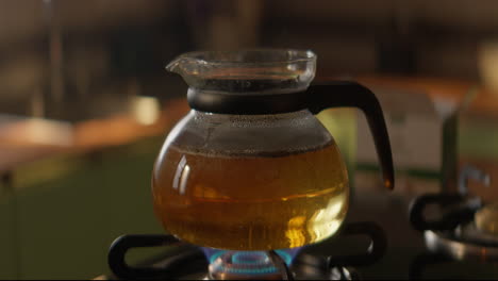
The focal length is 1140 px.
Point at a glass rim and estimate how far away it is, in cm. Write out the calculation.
Pixel: (242, 63)
Edge pixels: (166, 66), (315, 55)
Span in pixels = sqrt((315 - 166)^2 + (66 - 55)^2) = 149 px
Actual span ≈ 11.8 cm
Depth = focal length * actual span / span in pixels = 1140 * 11.8 / 149 = 90.3 cm
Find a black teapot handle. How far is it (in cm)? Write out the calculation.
Pixel: (364, 104)
Edge pixels: (327, 83), (393, 187)
Span in pixels = sqrt((393 - 327)^2 + (187 - 83)^2) = 123 px
Actual span ≈ 9.3 cm
Depth = focal length * actual span / span in pixels = 1140 * 9.3 / 123 = 86.2 cm
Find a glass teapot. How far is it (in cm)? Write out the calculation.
Pixel: (259, 151)
Edge pixels: (165, 228), (357, 83)
Span in pixels = sqrt((357 - 165)^2 + (228 - 83)^2) = 241 px
Actual span ≈ 17.5 cm
Depth = focal length * actual span / span in pixels = 1140 * 17.5 / 241 = 82.8 cm
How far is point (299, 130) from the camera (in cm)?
85.2
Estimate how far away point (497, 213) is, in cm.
105.3
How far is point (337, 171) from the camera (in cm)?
85.0
